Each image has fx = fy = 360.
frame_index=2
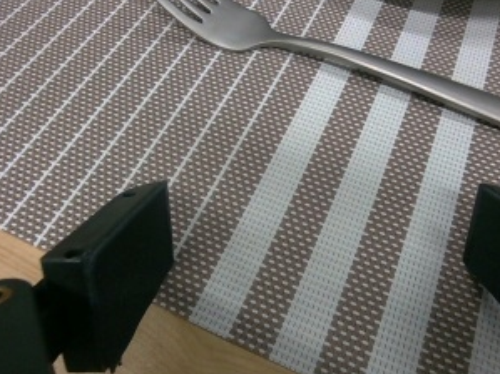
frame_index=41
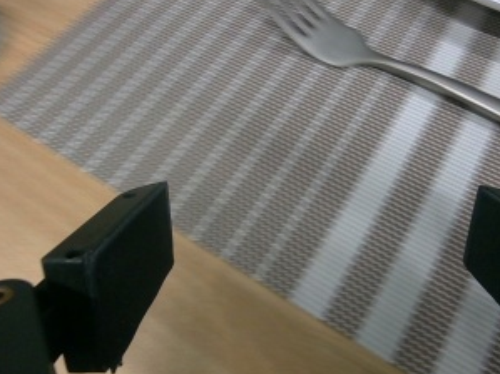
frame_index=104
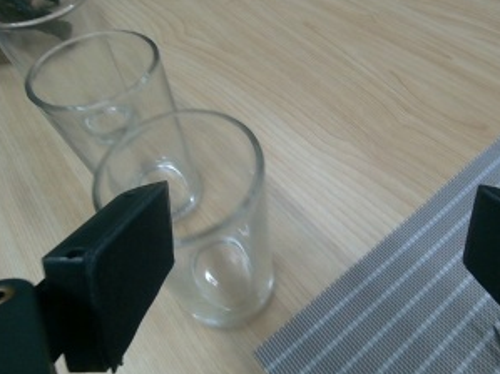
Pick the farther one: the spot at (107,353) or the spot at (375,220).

the spot at (375,220)

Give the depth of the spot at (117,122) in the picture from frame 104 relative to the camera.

17.1 cm

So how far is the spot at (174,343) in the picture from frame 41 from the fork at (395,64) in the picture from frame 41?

13.0 cm

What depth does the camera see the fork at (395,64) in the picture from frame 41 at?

14.2 cm

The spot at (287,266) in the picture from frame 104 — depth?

22.5 cm

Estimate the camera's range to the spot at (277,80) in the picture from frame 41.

15.0 cm

